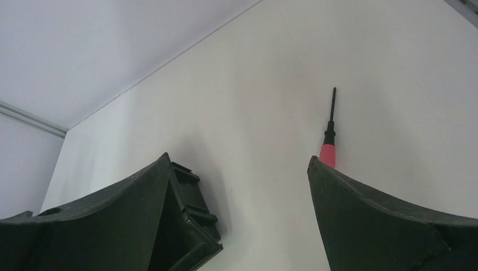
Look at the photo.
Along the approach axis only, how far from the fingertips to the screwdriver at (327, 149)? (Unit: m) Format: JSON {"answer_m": 0.109}
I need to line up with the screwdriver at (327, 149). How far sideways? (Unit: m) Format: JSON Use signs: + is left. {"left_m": -0.119}
